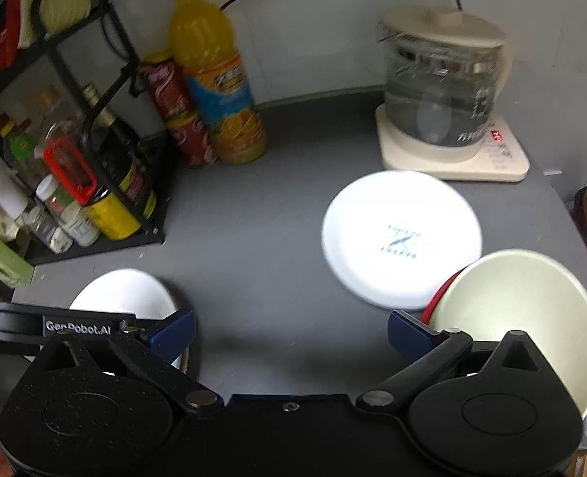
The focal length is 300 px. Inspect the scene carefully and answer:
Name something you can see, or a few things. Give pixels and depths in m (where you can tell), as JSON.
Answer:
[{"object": "glass kettle", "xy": [443, 90]}, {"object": "white small plate", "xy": [401, 239], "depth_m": 0.321}, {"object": "cream bowl", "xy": [524, 316]}, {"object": "grey countertop", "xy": [274, 231], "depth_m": 0.370}]

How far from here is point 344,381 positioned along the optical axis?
25.7 cm

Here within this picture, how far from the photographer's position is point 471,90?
25.3 cm

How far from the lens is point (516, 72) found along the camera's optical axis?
1.251 feet

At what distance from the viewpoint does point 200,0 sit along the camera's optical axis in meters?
0.264

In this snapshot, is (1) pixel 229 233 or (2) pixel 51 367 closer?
(2) pixel 51 367

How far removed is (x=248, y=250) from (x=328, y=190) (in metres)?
0.130

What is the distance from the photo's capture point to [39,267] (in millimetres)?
435

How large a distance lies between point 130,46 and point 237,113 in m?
0.204

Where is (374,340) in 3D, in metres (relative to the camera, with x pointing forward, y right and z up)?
(0.275, 0.079, -0.099)

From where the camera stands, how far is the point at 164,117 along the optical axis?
0.395m

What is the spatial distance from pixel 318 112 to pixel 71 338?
1.554 ft

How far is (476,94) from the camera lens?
0.841ft

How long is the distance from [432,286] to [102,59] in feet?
1.795

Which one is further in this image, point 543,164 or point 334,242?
point 543,164

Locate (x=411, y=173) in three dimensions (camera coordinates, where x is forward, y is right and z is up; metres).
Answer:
(0.336, 0.142, 0.078)

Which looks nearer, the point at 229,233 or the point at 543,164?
the point at 229,233

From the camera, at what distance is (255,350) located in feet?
0.953
